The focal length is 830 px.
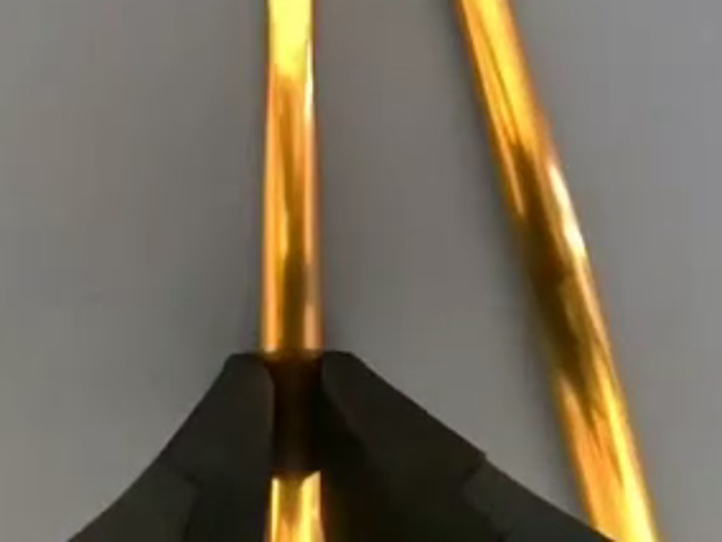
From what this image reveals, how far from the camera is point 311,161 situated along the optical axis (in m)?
0.12

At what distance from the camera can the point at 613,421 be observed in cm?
13.1

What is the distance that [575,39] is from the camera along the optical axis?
122 millimetres

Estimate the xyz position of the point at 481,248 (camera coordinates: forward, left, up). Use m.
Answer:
(0.126, -0.017, 0.003)

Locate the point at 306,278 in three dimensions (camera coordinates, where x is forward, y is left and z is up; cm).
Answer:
(12.2, 0.8, -0.1)

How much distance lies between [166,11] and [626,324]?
8.2 centimetres

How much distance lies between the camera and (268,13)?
0.11m

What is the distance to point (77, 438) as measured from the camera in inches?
4.87

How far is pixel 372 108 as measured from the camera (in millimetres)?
120

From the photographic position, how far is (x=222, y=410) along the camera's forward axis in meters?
0.09

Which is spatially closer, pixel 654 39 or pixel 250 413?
pixel 250 413

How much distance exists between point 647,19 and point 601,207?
0.03 meters

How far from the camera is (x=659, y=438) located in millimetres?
137

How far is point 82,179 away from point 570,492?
0.293 feet

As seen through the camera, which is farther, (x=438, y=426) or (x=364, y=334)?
(x=364, y=334)

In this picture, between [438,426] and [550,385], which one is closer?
[438,426]

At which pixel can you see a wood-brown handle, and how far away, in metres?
[286,161], 0.117 metres

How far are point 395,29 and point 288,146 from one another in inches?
0.88
